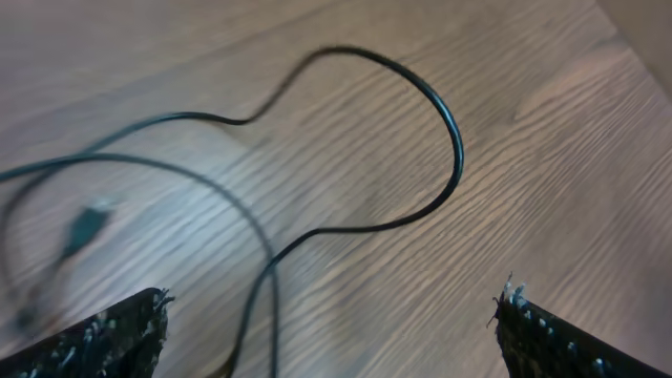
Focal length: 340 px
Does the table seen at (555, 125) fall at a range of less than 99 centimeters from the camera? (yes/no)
Yes.
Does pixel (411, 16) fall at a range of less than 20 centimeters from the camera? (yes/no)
No.
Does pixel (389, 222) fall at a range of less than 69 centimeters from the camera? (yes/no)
Yes.
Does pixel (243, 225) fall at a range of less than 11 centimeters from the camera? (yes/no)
No.
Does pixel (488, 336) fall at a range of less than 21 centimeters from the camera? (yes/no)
No.
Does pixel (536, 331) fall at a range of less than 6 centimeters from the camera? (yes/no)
No.
